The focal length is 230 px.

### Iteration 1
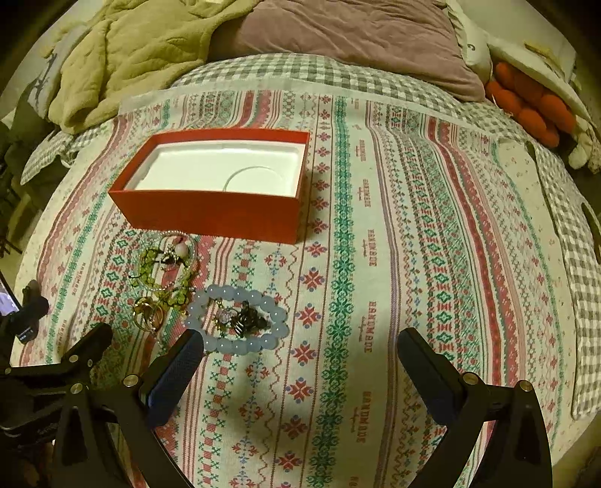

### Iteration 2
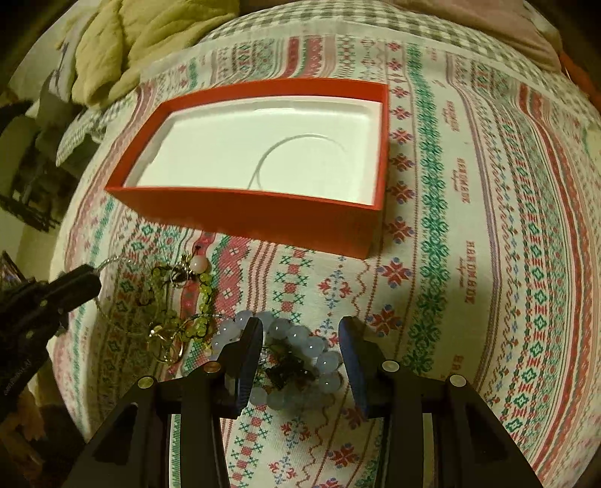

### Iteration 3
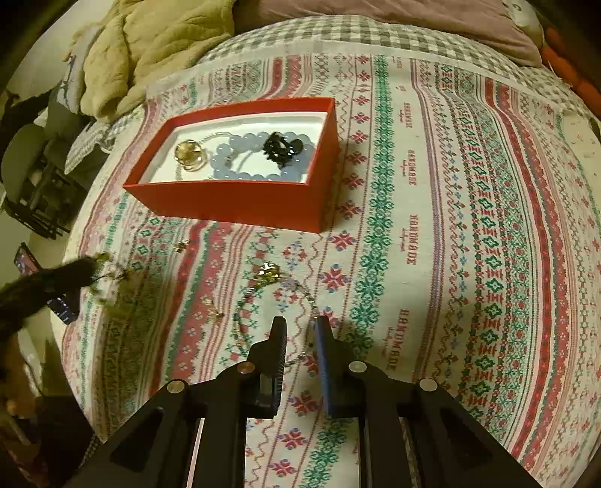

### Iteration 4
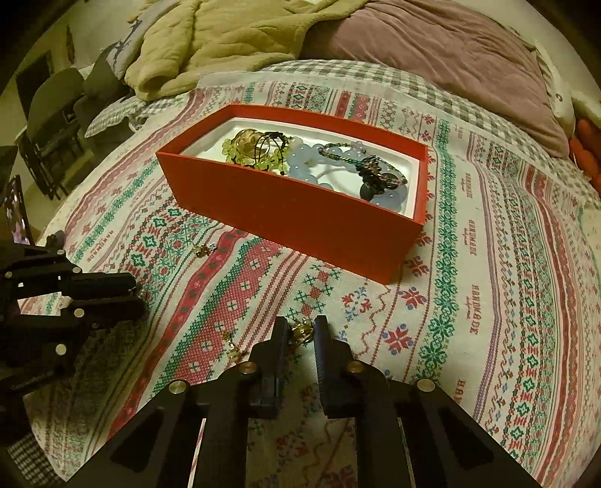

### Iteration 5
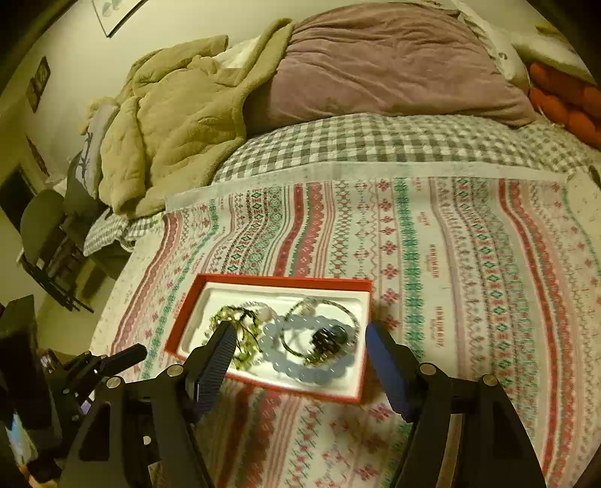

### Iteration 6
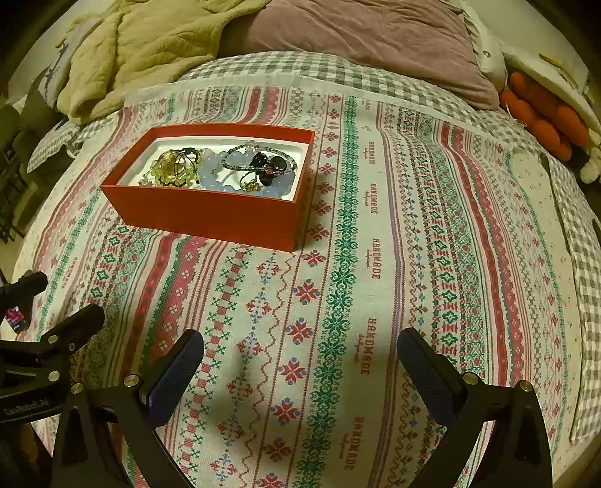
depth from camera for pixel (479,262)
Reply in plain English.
From the look of it, pixel (479,262) is 18.0 cm from the camera.
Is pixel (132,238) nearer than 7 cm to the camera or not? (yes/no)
no
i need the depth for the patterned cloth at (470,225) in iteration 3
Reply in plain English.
The z-distance from the camera to the patterned cloth at (470,225) in iteration 3 is 13.9 cm.
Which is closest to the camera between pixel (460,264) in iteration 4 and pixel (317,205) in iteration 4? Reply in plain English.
Of the two, pixel (460,264) in iteration 4 and pixel (317,205) in iteration 4, the one nearest the camera is pixel (317,205) in iteration 4.
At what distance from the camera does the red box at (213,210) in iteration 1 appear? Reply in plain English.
The distance between the camera and the red box at (213,210) in iteration 1 comes out to 16.6 cm.
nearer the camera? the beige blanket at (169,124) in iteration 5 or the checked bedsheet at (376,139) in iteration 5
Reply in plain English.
Comparing the beige blanket at (169,124) in iteration 5 with the checked bedsheet at (376,139) in iteration 5, the nearer to the camera is the checked bedsheet.
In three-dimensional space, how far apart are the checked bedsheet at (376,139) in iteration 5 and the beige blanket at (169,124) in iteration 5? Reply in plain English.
The checked bedsheet at (376,139) in iteration 5 and the beige blanket at (169,124) in iteration 5 are 60.9 cm apart.
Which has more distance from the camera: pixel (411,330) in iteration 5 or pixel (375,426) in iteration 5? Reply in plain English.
Comparing pixel (375,426) in iteration 5 with pixel (411,330) in iteration 5, the object at greater depth is pixel (411,330) in iteration 5.
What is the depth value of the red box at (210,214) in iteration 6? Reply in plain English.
The distance between the lens and the red box at (210,214) in iteration 6 is 15.3 cm.
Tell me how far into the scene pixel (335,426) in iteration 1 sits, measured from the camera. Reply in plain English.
The estimated depth of pixel (335,426) in iteration 1 from the camera is 13.3 cm.
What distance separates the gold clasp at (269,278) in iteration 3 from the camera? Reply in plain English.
The picture puts the gold clasp at (269,278) in iteration 3 at a depth of 16.3 cm.
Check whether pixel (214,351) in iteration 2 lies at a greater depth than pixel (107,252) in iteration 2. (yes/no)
no
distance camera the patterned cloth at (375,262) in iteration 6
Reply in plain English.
The picture puts the patterned cloth at (375,262) in iteration 6 at a depth of 17.5 cm.
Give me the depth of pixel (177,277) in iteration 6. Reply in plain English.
The camera is separated from pixel (177,277) in iteration 6 by 16.5 cm.
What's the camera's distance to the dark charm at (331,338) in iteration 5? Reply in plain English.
In camera coordinates, the dark charm at (331,338) in iteration 5 has a depth of 16.0 cm.
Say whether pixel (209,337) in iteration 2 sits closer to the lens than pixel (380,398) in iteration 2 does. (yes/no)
no
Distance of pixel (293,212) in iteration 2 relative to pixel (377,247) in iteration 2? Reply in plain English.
The distance separating pixel (377,247) in iteration 2 and pixel (293,212) in iteration 2 is roughly 6.0 cm.
